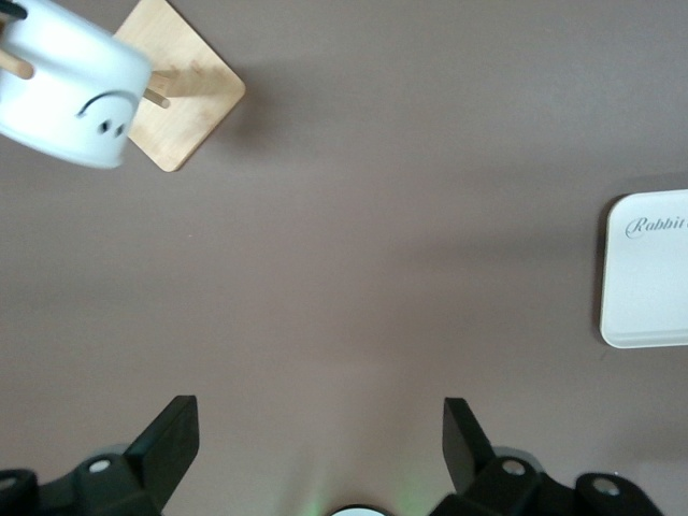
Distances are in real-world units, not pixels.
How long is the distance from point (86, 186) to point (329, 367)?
43.7 cm

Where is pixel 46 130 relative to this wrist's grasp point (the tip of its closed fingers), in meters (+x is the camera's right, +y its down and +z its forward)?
(-0.194, -0.152, 0.116)

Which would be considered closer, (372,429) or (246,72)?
(246,72)

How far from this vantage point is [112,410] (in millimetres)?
680

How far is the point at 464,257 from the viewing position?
580 millimetres

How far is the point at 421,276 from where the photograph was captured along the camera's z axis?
1.939ft

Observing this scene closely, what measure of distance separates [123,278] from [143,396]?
19.8 centimetres

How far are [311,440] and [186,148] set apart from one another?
481 millimetres

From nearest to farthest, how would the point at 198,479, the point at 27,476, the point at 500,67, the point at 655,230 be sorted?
the point at 27,476 → the point at 500,67 → the point at 655,230 → the point at 198,479

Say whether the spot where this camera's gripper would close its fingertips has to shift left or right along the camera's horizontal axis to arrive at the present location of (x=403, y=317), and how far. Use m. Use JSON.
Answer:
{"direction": "right", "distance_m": 0.092}

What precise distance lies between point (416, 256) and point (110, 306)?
0.467 meters

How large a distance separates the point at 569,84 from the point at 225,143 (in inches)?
17.59

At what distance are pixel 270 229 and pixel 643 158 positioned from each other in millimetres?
501

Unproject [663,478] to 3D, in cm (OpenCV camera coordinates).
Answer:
(50.0, 34.2, 65.5)

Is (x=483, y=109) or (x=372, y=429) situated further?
(x=372, y=429)

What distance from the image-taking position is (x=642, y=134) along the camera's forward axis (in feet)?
1.723

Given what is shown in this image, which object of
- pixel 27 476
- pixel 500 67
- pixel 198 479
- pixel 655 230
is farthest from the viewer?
pixel 198 479

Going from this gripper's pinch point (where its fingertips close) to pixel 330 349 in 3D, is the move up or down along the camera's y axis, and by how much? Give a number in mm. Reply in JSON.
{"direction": "down", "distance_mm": 70}

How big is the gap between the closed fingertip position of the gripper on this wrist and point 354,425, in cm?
53.5

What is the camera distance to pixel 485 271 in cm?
58.4

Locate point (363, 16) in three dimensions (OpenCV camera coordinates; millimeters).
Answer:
(20, -302, 507)

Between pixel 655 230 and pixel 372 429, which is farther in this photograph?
pixel 372 429

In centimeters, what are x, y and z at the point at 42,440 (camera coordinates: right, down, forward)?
(-51.9, 30.2, 70.3)

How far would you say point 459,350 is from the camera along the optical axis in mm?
617

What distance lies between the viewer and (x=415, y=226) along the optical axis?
57.3cm

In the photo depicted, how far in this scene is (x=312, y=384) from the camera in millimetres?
646

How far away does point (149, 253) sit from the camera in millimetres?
605
